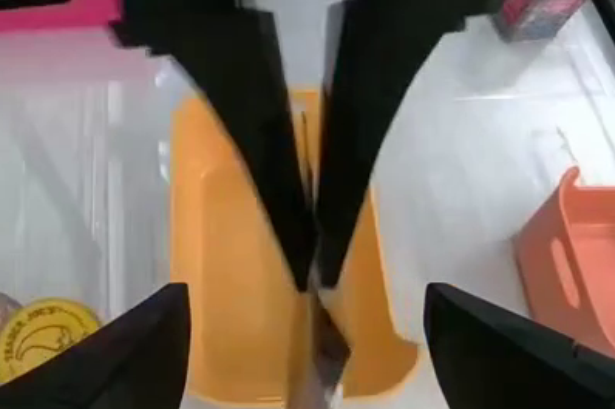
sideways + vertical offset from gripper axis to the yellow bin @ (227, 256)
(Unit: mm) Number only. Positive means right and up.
[-39, -102]

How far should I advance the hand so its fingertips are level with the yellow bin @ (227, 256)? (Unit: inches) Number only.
10

